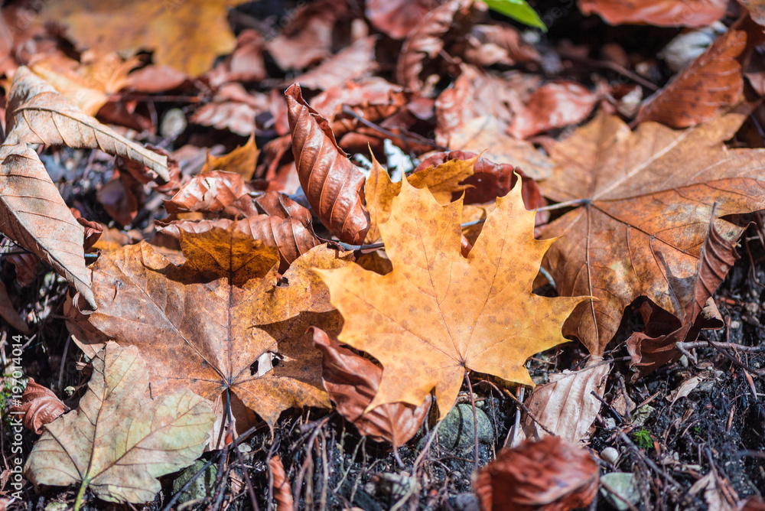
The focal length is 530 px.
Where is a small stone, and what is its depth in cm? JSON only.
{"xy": [464, 429], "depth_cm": 20.6}
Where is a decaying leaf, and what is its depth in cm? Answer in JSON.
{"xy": [448, 300], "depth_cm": 19.9}
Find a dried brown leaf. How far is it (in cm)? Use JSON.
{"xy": [219, 317], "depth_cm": 20.8}
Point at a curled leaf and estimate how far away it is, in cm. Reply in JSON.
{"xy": [326, 172], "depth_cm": 22.3}
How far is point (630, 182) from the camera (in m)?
0.263
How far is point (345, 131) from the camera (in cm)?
28.4
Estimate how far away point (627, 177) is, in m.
0.267
